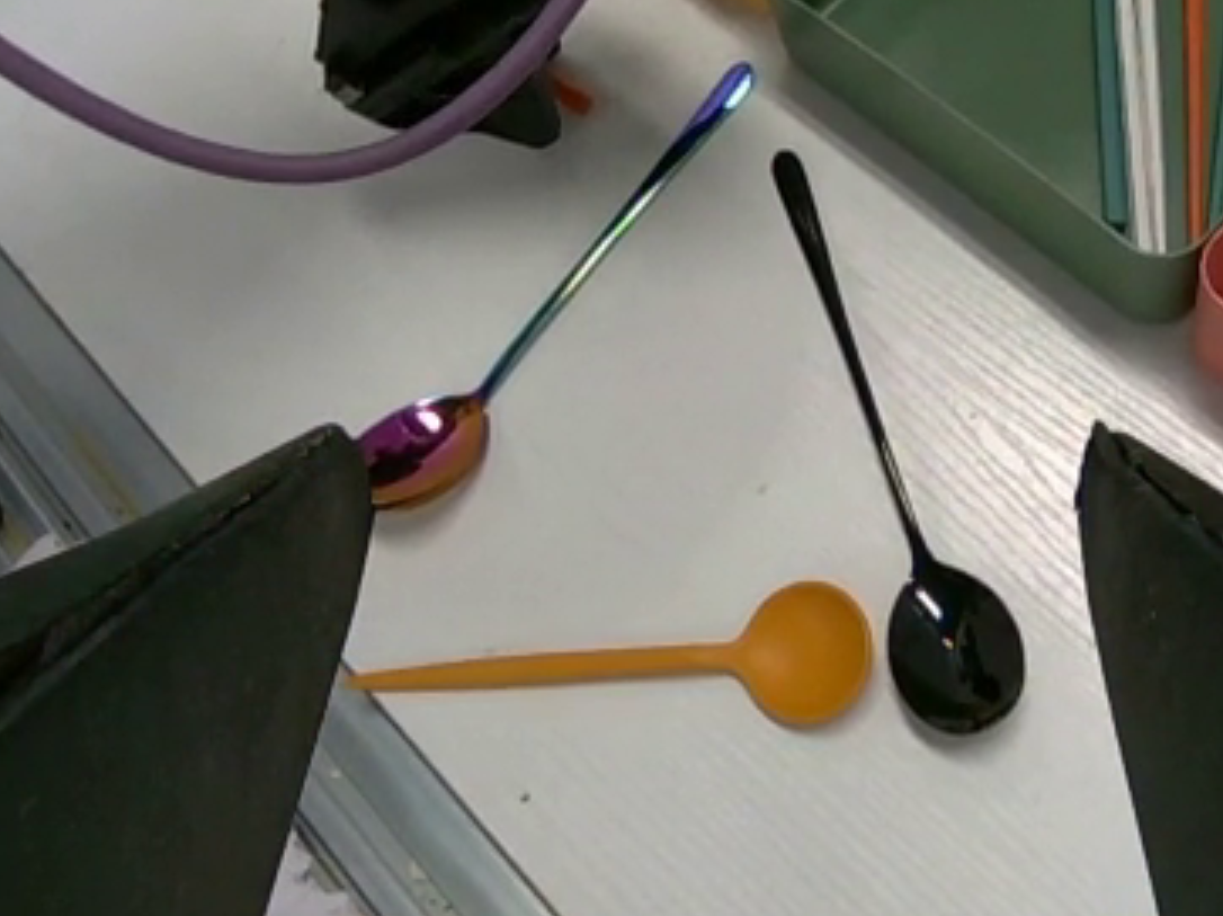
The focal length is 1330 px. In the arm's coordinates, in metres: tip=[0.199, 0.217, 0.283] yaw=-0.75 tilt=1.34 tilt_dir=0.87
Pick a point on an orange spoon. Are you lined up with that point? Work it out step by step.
Orange spoon: at (802, 660)
Going straight down, the gripper lands at: (942, 756)
Gap right in the picture ≈ -0.040 m
Gap up in the picture ≈ 0.027 m
Picture right, in the arm's axes = (cos(yaw), sin(yaw)) = (cos(-0.75), sin(-0.75)) = (0.732, -0.682)
Picture up, in the arm's axes = (-sin(yaw), cos(yaw)) = (0.682, 0.732)
Move = gap right × picture right + gap up × picture up = -0.040 × (0.732, -0.682) + 0.027 × (0.682, 0.732) = (-0.011, 0.047) m
Target = tip + move = (0.199, 0.217) + (-0.011, 0.047) = (0.188, 0.264) m
Distance to move = √((-0.011)² + 0.047²) = 0.048 m
Lined up (within 0.02 m)? 0.048 ≥ 0.02, so no
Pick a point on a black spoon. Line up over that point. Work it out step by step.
Black spoon: at (954, 630)
Going straight down, the gripper lands at: (942, 756)
Gap right in the picture ≈ 0.006 m
Gap up in the picture ≈ 0.033 m
Picture right, in the arm's axes = (cos(yaw), sin(yaw)) = (cos(-0.75), sin(-0.75)) = (0.732, -0.682)
Picture up, in the arm's axes = (-sin(yaw), cos(yaw)) = (0.682, 0.732)
Move = gap right × picture right + gap up × picture up = 0.006 × (0.732, -0.682) + 0.033 × (0.682, 0.732) = (0.027, 0.020) m
Target = tip + move = (0.199, 0.217) + (0.027, 0.020) = (0.226, 0.237) m
Distance to move = √(0.027² + 0.020²) = 0.034 m
Lined up to begin with (within 0.02 m)? 0.034 ≥ 0.02, so no
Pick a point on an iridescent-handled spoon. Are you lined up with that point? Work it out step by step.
Iridescent-handled spoon: at (427, 444)
Going straight down, the gripper lands at: (942, 756)
Gap right in the picture ≈ -0.164 m
Gap up in the picture ≈ 0.098 m
Picture right, in the arm's axes = (cos(yaw), sin(yaw)) = (cos(-0.75), sin(-0.75)) = (0.732, -0.682)
Picture up, in the arm's axes = (-sin(yaw), cos(yaw)) = (0.682, 0.732)
Move = gap right × picture right + gap up × picture up = -0.164 × (0.732, -0.682) + 0.098 × (0.682, 0.732) = (-0.053, 0.184) m
Target = tip + move = (0.199, 0.217) + (-0.053, 0.184) = (0.146, 0.401) m
Distance to move = √((-0.053)² + 0.184²) = 0.191 m
Lined up (within 0.02 m)? 0.191 ≥ 0.02, so no
